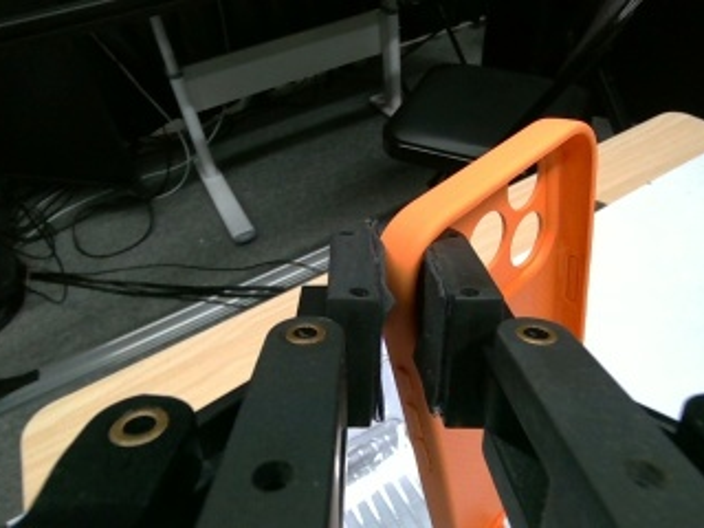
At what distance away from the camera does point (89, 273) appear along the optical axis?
1420 mm

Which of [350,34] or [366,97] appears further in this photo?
[366,97]

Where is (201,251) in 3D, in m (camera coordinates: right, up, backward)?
(-0.451, 0.036, -1.443)

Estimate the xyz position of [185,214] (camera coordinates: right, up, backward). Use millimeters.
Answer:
(-541, 161, -1571)

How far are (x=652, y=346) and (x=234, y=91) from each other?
1.48 m

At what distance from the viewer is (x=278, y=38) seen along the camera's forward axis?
5.143ft

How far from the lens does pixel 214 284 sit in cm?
134.4

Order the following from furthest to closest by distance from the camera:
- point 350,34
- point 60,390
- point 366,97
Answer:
point 366,97, point 350,34, point 60,390

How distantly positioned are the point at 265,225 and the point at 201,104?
0.43m

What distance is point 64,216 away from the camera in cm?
161.4

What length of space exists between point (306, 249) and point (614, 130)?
92.8cm

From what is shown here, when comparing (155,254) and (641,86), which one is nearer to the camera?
(641,86)

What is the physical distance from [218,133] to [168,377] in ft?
5.51

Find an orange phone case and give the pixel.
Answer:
(513, 236)

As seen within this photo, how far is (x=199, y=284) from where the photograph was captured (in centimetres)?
134.9

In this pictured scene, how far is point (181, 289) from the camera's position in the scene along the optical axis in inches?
52.65

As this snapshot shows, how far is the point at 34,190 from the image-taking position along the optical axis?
5.692ft

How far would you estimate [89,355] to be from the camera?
47.85 inches
